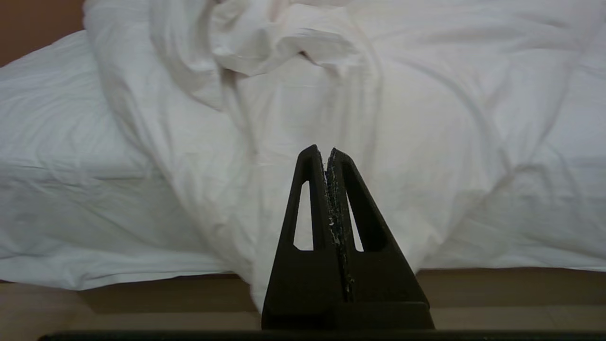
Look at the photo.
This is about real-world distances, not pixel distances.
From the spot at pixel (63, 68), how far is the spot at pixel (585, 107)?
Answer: Around 39.5 in.
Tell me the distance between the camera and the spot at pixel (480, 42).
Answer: Around 18.5 in.
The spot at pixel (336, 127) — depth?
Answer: Around 12.3 in.
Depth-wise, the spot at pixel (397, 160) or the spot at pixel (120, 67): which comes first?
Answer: The spot at pixel (397, 160).
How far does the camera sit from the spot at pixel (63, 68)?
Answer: Around 26.3 in.
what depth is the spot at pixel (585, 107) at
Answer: Around 19.0 in.
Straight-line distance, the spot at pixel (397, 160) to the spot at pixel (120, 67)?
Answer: Around 16.8 in.
